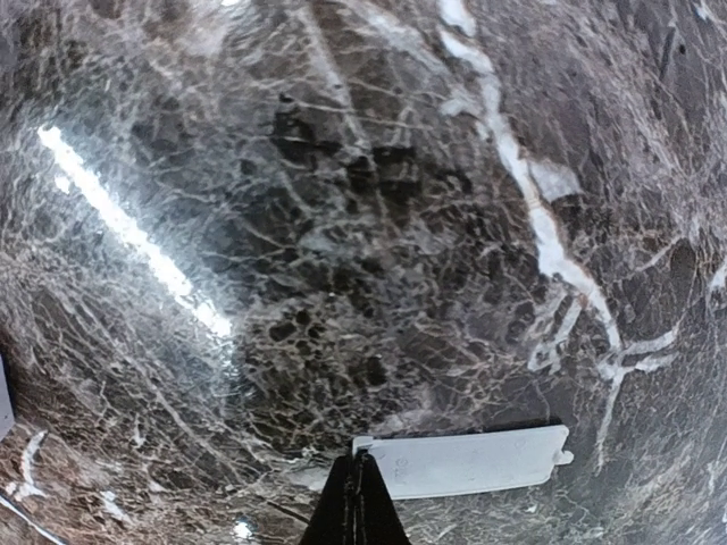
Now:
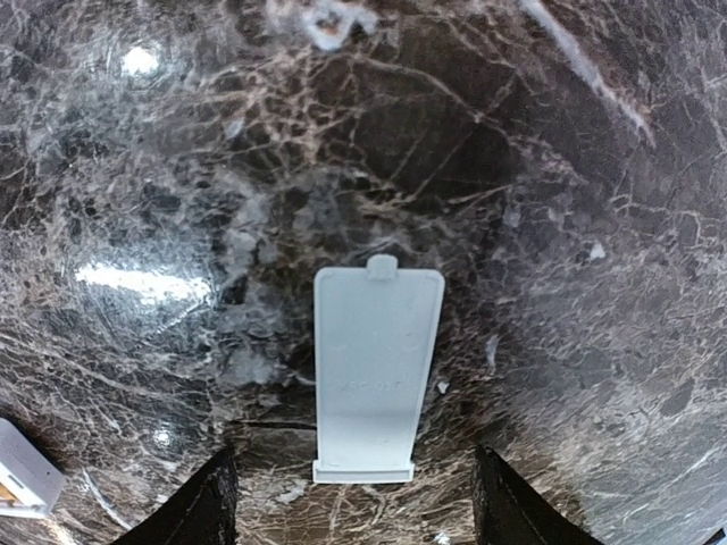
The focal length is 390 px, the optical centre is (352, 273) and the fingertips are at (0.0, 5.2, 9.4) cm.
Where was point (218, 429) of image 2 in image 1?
[239, 494]
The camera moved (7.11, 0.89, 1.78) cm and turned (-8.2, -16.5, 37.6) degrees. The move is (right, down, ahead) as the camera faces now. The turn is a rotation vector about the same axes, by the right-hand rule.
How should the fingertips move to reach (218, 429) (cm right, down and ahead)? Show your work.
Match in image 1: (239, 494)
Lens distortion: significant, but it mostly cancels in the depth
Corrected for the turn = (239, 494) rotated by (8.2, 16.5, -37.6) degrees = (481, 417)
Parallax in x = 481 − 218 = 263 px
Pixels from centre = 481 − 352 = 129 px
Depth = (focal length × move right − pixels from centre × move ahead) / parallax = (390 × 7.11 − 129 × 1.78) / 263 = (2772.9 − 229.62) / 263 = 2543.28 / 263 = 9.7 cm
Right of the camera ≈ -3.7 cm
Down from the camera ≈ 4.3 cm
Offset = (right, down, depth) − fingertips = (-3.7, 4.3, 9.7) − (0.0, 5.2, 9.4) = (-3.7, -0.9, 0.3) cm
Would closing now pinch that exact spot? maybe
